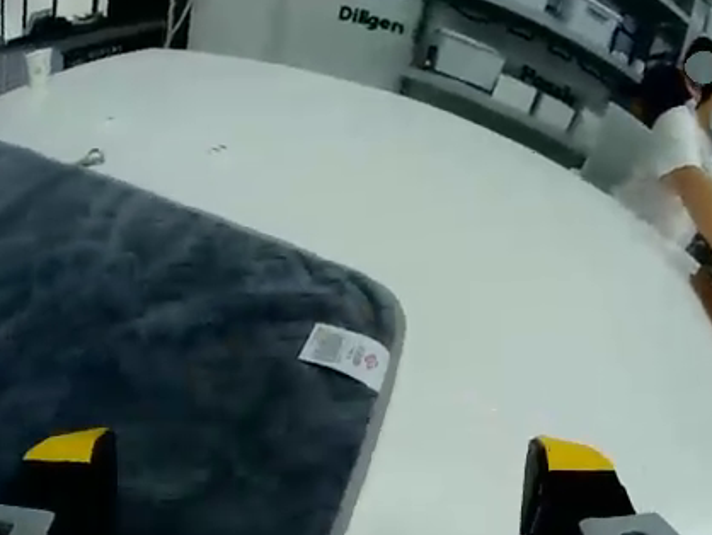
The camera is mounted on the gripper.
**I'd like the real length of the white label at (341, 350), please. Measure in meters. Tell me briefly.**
Estimated 0.049 m.

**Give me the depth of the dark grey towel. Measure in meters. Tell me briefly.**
0.189 m from the camera.

